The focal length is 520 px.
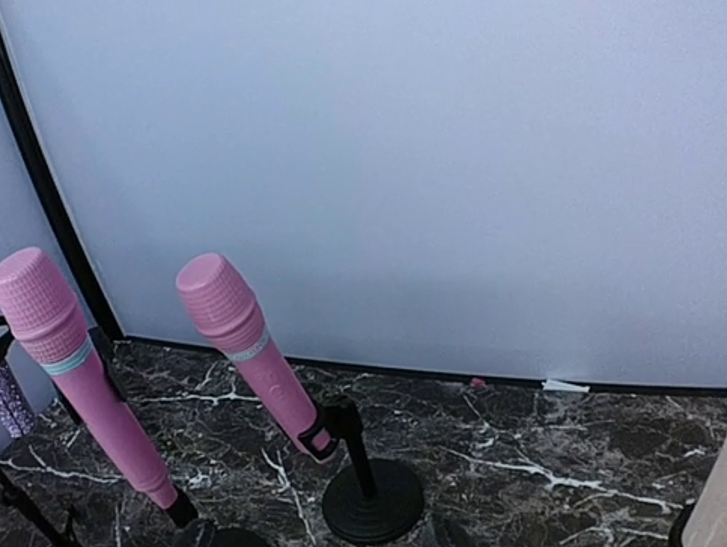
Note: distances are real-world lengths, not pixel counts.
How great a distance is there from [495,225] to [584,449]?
0.918 ft

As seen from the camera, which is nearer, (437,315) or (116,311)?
(437,315)

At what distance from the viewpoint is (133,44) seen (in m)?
0.615

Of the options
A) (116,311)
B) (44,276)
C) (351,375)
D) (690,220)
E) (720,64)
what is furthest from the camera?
(116,311)

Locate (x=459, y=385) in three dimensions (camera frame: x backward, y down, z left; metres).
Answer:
(-0.675, 0.148, -0.130)

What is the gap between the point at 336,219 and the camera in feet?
2.150

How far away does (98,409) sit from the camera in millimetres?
288

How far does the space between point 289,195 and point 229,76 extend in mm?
173

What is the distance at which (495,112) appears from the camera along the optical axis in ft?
1.688

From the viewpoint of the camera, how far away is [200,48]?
588 mm

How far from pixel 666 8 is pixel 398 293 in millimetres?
471

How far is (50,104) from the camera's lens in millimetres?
727

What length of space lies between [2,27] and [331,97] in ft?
2.102

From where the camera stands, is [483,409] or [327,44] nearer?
[327,44]

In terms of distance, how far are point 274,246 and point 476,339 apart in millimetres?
305

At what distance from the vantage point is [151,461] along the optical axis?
331 millimetres

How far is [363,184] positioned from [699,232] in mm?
399

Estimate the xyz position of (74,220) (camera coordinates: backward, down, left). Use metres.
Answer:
(-0.855, -0.101, 0.538)

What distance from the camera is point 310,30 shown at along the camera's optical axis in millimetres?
533

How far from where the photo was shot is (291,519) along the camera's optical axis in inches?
20.85

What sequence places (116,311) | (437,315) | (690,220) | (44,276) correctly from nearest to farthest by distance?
(44,276)
(690,220)
(437,315)
(116,311)

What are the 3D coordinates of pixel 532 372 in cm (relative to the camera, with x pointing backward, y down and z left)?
(-67.1, 13.4, -23.1)

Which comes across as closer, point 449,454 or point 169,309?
point 449,454
